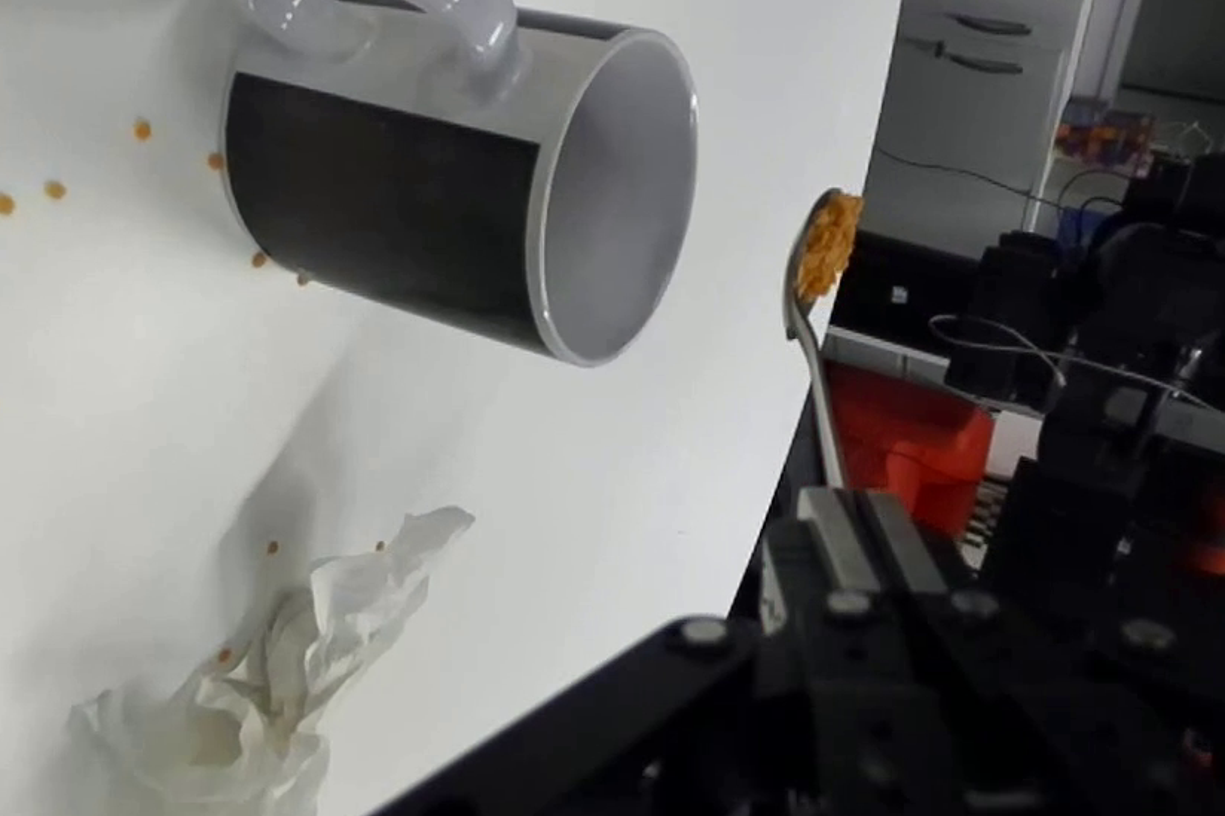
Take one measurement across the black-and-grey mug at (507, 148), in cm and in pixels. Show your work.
True size ≈ 12.7 cm
Edge pixels: (237, 59), (689, 208)
Size in pixels = √((689 − 237)² + (208 − 59)²) = 476 px
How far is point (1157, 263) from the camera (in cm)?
169.6
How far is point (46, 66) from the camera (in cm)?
21.8
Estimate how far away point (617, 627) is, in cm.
65.7
